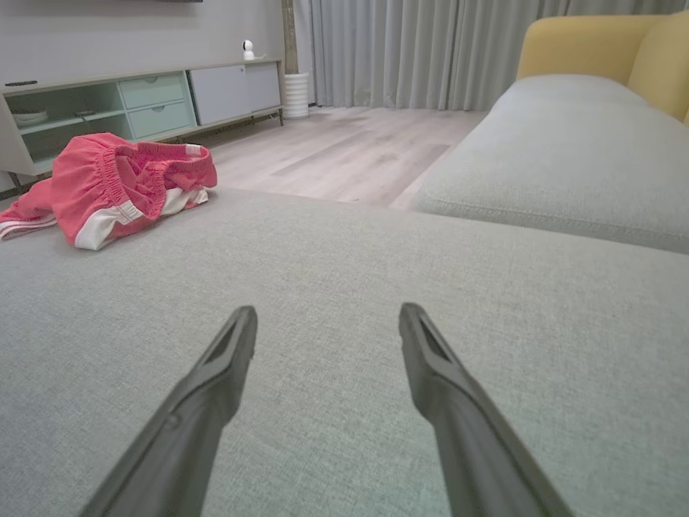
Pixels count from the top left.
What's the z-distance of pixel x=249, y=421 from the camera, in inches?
Approximately 7 in.
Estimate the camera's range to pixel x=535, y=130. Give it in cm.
Approximately 83 cm.
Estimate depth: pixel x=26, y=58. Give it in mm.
Approximately 1694 mm.
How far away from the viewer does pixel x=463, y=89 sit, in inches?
Approximately 134 in.
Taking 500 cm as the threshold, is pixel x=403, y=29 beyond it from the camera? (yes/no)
No.
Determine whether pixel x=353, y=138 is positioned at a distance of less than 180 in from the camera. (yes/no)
Yes.
